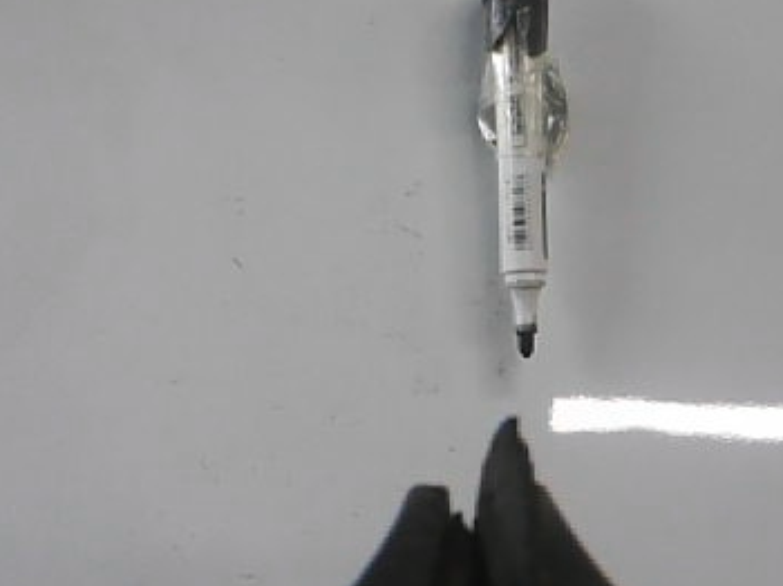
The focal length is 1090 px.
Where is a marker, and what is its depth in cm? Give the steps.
Location: (522, 92)
Opposite edges: (488, 140), (562, 140)
Span in the image = 562 − 488 = 74 px
Actual span ≈ 2.5 cm
Depth = focal length × actual span ÷ span in the image = 1090 × 2.5 ÷ 74 = 36.8 cm
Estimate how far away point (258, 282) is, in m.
0.360
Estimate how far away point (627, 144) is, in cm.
36.8
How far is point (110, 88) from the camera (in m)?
0.369
